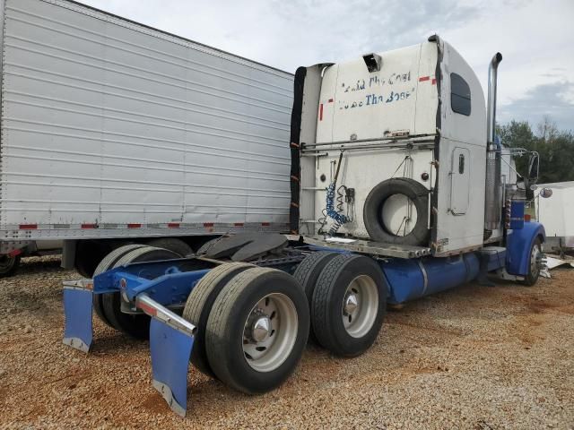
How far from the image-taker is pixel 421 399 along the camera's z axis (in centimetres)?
341

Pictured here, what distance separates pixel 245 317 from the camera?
3279 millimetres

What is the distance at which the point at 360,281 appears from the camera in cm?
466

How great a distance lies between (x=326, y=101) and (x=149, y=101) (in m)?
2.52

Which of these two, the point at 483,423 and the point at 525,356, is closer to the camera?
the point at 483,423

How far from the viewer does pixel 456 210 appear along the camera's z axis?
579 cm

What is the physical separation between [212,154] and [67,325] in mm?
3501

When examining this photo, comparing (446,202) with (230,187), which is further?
(230,187)

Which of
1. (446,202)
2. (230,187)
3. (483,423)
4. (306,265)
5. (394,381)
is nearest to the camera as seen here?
(483,423)

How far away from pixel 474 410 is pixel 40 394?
322 cm

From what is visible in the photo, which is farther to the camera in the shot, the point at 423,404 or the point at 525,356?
the point at 525,356

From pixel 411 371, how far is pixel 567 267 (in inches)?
334

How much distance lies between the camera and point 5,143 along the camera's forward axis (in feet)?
16.8

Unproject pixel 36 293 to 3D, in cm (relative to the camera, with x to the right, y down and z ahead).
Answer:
(-379, 119, 679)

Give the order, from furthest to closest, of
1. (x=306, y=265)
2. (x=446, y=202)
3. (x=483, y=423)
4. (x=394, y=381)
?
(x=446, y=202) → (x=306, y=265) → (x=394, y=381) → (x=483, y=423)

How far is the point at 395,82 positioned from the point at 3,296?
20.7 feet

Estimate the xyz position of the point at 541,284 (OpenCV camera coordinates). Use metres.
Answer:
(4.79, 1.31, 8.47)

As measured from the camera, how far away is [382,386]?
3.64m

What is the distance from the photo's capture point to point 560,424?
3.13 metres

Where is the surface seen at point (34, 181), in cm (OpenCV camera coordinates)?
(-299, -40, 532)

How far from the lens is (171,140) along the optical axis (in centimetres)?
652

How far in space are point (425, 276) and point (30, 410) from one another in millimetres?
4356

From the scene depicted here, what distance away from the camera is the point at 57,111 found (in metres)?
5.48
